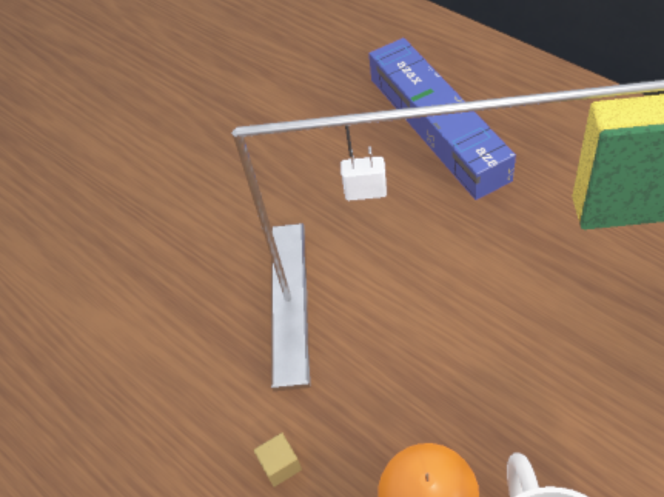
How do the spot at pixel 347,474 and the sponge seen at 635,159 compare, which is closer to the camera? The sponge seen at 635,159
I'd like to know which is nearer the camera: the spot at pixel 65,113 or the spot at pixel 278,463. The spot at pixel 278,463
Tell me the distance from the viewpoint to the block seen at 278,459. 57.0 centimetres
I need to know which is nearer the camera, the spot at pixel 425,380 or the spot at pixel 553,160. The spot at pixel 425,380
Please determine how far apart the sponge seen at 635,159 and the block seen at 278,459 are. 32.5 centimetres
